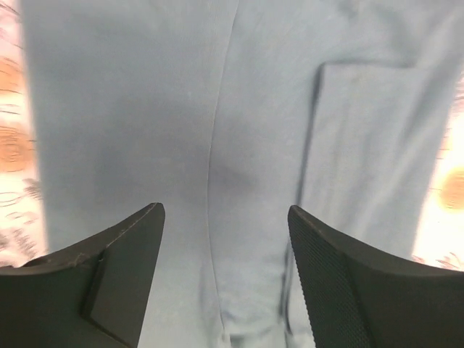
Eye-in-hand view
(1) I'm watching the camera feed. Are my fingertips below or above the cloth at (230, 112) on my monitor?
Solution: Below.
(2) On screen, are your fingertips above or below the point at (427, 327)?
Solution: Above.
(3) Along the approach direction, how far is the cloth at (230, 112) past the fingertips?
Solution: Approx. 0.063 m.
